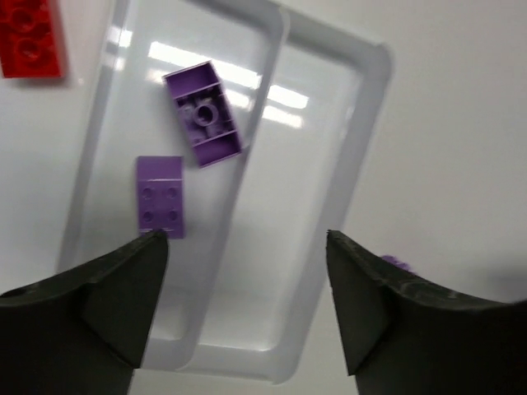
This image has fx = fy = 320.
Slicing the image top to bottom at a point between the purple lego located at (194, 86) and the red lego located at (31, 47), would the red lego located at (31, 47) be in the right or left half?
left
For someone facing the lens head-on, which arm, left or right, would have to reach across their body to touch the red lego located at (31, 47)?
left
